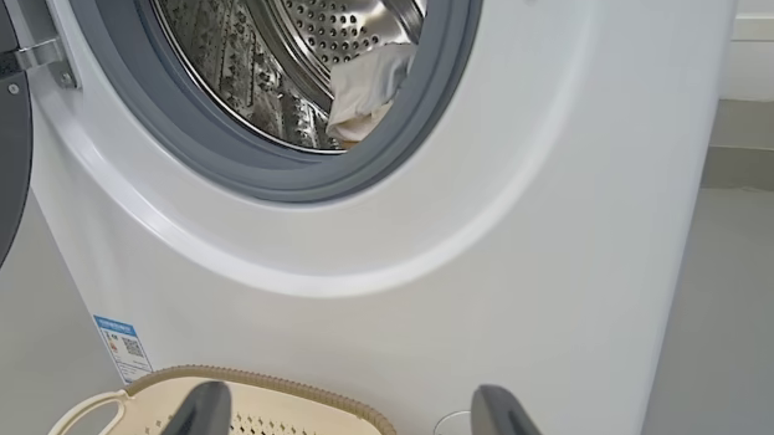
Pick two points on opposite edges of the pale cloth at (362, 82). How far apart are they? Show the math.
Actual size ≈ 8.7 cm
Opposite edges: (334, 135), (384, 43)
Apparent size = sqrt((384 - 334)^2 + (135 - 43)^2) = 105 px
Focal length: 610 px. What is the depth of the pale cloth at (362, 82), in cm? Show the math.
Distance from the camera = focal length * actual size / apparent size = 610 * 8.7 / 105 = 50.5 cm
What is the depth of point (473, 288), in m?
0.405
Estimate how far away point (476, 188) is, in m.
0.384
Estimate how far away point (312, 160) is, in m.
0.481
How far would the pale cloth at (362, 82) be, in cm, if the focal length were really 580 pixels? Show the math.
Distance from the camera = focal length * actual size / apparent size = 580 * 8.7 / 105 = 48.1 cm
